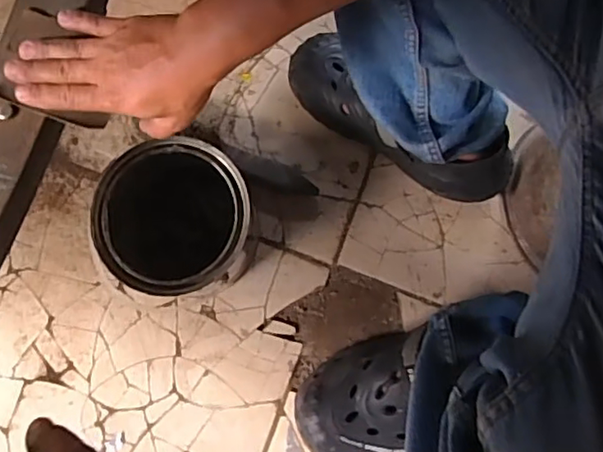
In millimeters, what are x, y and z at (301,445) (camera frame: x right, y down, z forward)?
(-1, 230, 649)

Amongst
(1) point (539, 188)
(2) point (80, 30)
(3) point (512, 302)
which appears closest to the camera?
(2) point (80, 30)

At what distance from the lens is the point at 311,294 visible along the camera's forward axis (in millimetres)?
690

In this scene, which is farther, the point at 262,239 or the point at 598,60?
the point at 262,239

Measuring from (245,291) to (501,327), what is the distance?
0.932 feet

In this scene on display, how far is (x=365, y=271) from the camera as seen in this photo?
27.31 inches

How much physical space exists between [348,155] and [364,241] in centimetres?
10.7

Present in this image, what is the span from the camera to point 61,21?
450 millimetres

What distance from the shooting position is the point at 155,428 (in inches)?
26.42

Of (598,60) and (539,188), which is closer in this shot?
(598,60)

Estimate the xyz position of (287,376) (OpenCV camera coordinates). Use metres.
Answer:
(-0.017, 0.169, 0.681)

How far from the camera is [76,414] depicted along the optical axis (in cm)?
66.5

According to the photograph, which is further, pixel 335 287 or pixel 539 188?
pixel 335 287

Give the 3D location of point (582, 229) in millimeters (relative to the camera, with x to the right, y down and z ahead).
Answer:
(176, 1, 376)

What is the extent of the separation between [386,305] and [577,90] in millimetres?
345

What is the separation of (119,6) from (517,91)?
0.518 meters

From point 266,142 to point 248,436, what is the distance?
337mm

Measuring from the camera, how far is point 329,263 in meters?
0.694

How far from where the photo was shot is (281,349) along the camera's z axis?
2.249ft

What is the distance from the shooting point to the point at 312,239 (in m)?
0.696

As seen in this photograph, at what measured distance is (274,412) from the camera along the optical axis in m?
0.672

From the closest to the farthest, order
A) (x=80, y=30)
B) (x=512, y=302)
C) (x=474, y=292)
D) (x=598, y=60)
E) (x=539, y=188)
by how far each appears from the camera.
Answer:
(x=598, y=60) → (x=80, y=30) → (x=512, y=302) → (x=539, y=188) → (x=474, y=292)

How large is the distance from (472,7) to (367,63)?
15.6 centimetres
